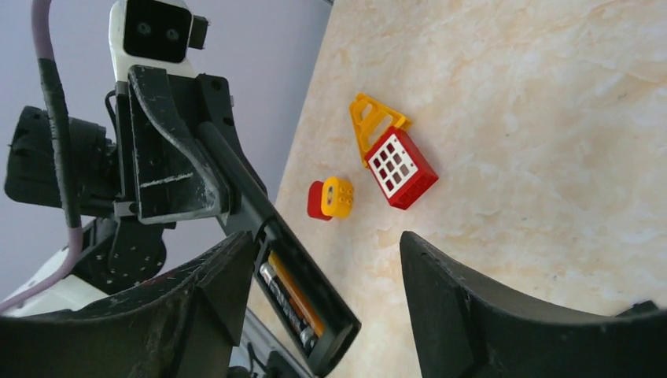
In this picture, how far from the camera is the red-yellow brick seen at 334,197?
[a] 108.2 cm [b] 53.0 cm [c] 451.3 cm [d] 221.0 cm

[b] 53.0 cm

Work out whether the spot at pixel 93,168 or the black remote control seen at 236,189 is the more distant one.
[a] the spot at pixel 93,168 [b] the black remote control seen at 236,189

[a] the spot at pixel 93,168

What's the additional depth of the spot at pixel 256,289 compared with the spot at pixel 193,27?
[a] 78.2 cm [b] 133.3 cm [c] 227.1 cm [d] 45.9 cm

[d] 45.9 cm

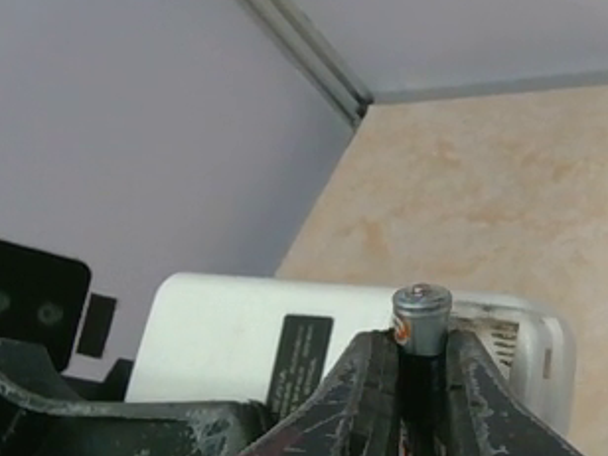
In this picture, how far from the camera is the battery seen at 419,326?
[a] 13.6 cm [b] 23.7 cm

[a] 13.6 cm

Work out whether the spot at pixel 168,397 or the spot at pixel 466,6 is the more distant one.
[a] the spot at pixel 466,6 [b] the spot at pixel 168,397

[a] the spot at pixel 466,6

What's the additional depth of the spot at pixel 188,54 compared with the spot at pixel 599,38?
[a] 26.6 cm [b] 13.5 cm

[b] 13.5 cm

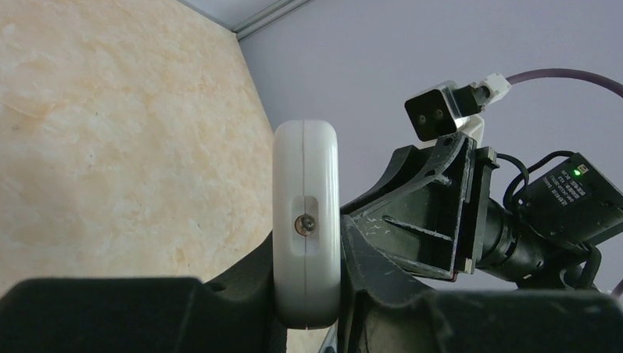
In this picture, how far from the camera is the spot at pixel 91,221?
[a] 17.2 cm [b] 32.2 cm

[b] 32.2 cm

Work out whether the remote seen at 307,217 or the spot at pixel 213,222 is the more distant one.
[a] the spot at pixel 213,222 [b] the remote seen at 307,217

[a] the spot at pixel 213,222

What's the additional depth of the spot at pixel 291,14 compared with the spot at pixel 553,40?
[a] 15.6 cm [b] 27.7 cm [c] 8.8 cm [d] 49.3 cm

[a] 15.6 cm

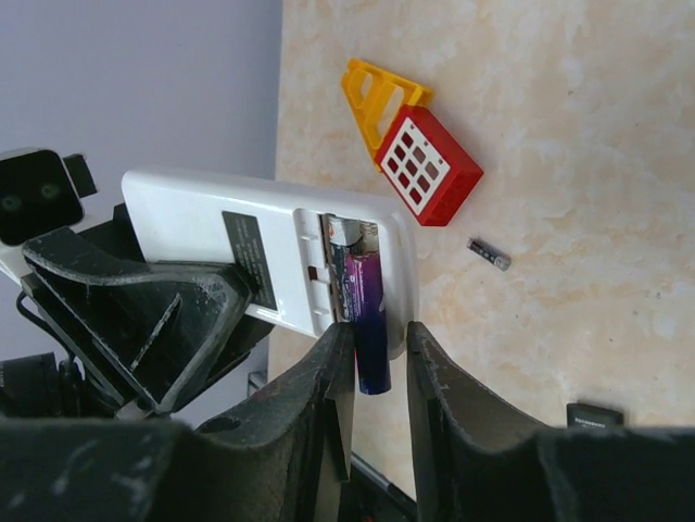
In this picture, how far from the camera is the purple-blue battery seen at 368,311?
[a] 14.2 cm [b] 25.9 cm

[a] 14.2 cm

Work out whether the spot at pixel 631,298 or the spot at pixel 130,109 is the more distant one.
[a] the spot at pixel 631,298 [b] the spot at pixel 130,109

[b] the spot at pixel 130,109

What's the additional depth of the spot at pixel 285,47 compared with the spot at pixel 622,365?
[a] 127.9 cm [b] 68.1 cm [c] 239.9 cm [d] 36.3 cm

[d] 36.3 cm

